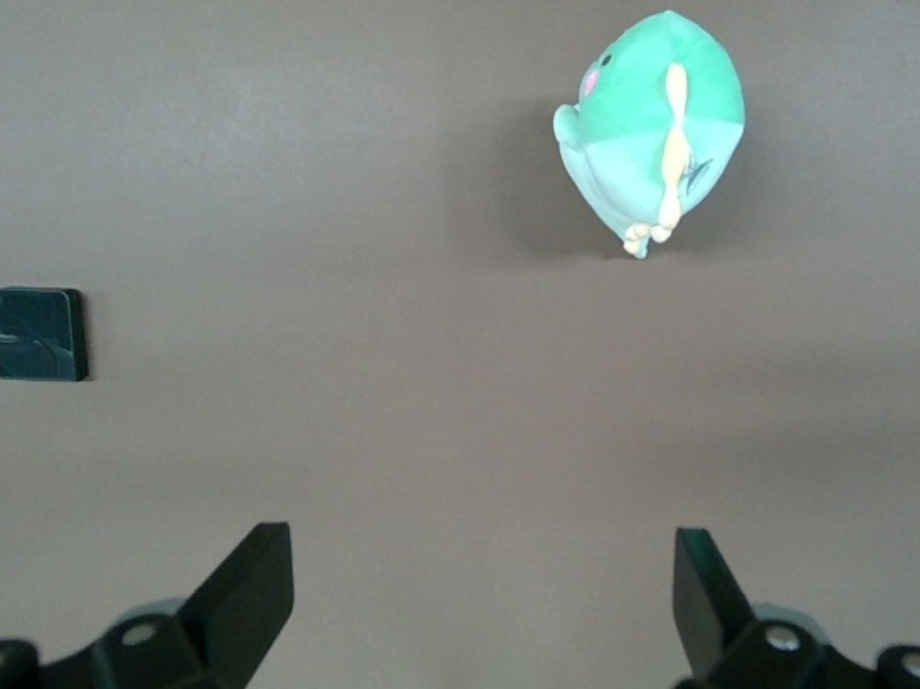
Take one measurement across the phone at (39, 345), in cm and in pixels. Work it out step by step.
True size ≈ 8.5 cm
Endpoints: (39, 288), (39, 380)
Apparent size = 380 - 288 = 92 px
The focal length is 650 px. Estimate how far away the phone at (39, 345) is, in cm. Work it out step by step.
Distance from the camera = focal length × true size / apparent size = 650 × 8.5 / 92 = 60.1 cm
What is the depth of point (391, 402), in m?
0.598
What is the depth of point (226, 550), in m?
0.625
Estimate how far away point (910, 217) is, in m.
0.561
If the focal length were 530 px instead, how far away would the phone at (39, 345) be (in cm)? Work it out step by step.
Distance from the camera = focal length × true size / apparent size = 530 × 8.5 / 92 = 49.0 cm
